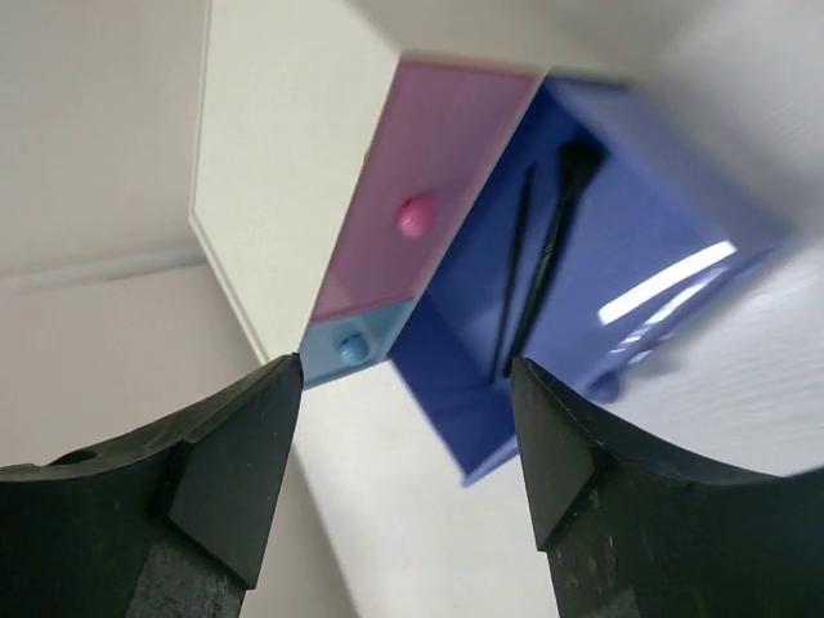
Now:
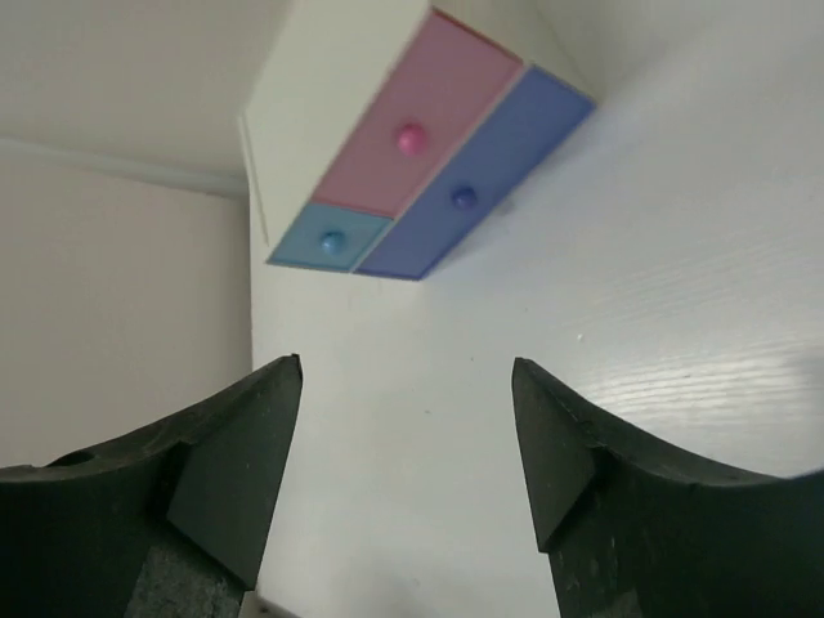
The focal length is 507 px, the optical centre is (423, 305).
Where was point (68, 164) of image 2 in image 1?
[31, 290]
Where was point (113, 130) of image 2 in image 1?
[64, 242]
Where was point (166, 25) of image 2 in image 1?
[77, 120]
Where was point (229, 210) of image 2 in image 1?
[209, 282]
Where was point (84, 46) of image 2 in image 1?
[0, 170]
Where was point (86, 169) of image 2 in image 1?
[51, 289]
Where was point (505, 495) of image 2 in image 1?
hidden
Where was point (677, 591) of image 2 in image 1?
on the gripper
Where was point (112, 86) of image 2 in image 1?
[46, 200]
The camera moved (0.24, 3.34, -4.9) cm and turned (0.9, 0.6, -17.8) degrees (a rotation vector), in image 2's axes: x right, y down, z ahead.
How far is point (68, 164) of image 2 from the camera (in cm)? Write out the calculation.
Same point in image 1: (31, 290)
Lens distortion: small
With the camera's turn undone = (31, 290) rotated by (-0.9, -0.6, 17.8) degrees = (46, 177)
Disparity in x = 46 - 68 = -22 px
Pixels from centre = 46 - 423 = -377 px
Depth = (focal length * move right - pixels from centre * move ahead) / disparity = (507 * 0.24 - (-377) * (-4.9)) / (-22) = (121.68 - 1847.3) / (-22) = -1725.62 / (-22) = 78.4 cm
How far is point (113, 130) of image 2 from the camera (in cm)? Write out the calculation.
Same point in image 1: (64, 242)
Lens distortion: small
With the camera's turn undone = (64, 242) rotated by (-0.9, -0.6, 17.8) degrees = (93, 142)
Disparity in x = 93 - 113 = -20 px
Pixels from centre = 93 - 423 = -330 px
Depth = (focal length * move right - pixels from centre * move ahead) / disparity = (507 * 0.24 - (-330) * (-4.9)) / (-20) = (121.68 - 1617) / (-20) = -1495.32 / (-20) = 74.8 cm
